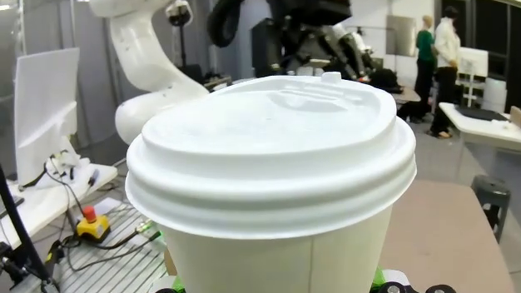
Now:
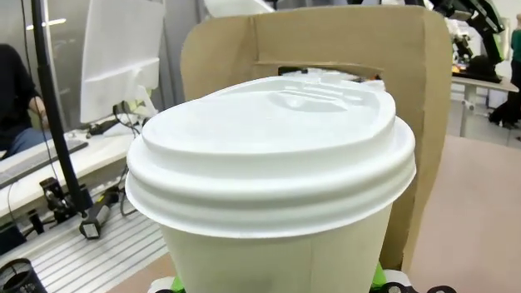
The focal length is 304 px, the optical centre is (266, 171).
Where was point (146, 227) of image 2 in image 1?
[97, 280]
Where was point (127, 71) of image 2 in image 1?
[52, 125]
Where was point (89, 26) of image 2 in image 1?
[18, 93]
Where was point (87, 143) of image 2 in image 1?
[23, 198]
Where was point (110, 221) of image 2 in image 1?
[63, 278]
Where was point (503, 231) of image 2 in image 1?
[384, 265]
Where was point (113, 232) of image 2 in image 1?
[70, 288]
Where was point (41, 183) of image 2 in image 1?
out of view
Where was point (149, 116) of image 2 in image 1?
[74, 164]
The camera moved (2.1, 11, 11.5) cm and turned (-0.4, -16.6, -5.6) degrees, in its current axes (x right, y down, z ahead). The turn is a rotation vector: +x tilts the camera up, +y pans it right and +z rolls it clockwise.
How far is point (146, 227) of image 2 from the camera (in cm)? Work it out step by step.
Same point in image 1: (97, 280)
Lens distortion: too large to triangulate
Depth ≈ 63.3 cm
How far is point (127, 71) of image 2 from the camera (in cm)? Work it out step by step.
Same point in image 1: (52, 125)
Lens distortion: too large to triangulate
Depth ≈ 87.8 cm
